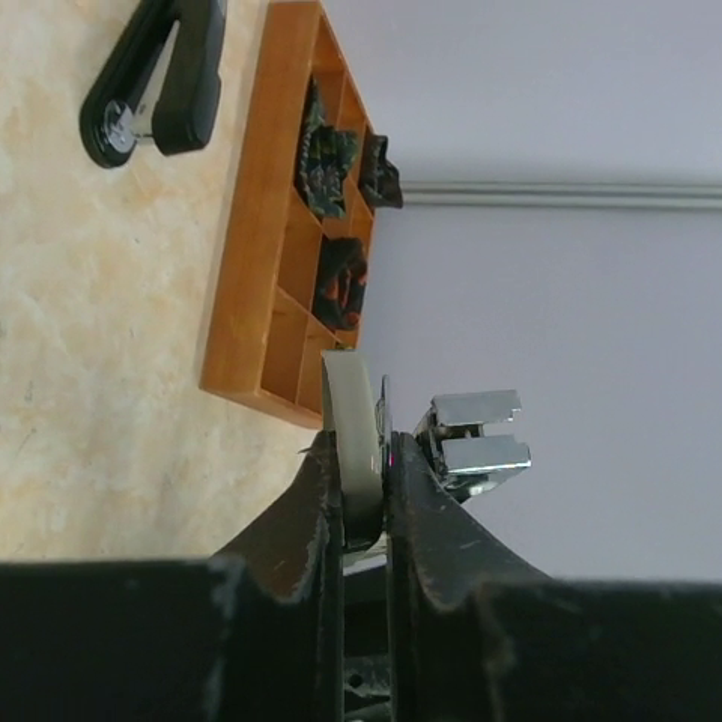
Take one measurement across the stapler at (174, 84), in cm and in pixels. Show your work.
Real size ≈ 6.8 cm
Edges: (97, 79), (220, 87)
Size in the image = √((220 - 97)² + (87 - 79)²) = 123 px
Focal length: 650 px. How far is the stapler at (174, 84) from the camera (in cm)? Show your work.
Distance from the camera = focal length × real size / size in the image = 650 × 6.8 / 123 = 35.9 cm
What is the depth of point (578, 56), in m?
0.67
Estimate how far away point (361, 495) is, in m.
0.12
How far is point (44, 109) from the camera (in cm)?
32.9
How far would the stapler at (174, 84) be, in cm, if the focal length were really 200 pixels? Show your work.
Distance from the camera = focal length × real size / size in the image = 200 × 6.8 / 123 = 11.1 cm
